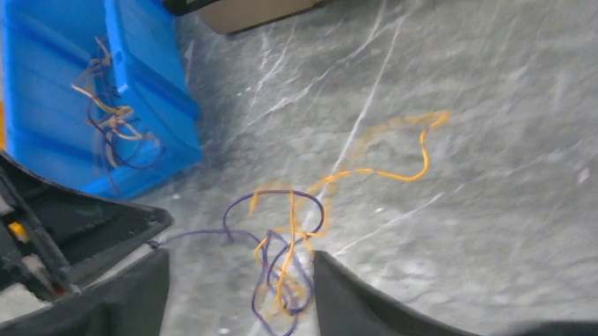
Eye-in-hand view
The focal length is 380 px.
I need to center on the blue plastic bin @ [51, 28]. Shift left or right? left
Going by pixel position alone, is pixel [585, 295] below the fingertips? yes
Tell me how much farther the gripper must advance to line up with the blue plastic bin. 14.3 inches
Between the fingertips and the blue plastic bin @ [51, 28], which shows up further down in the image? the fingertips
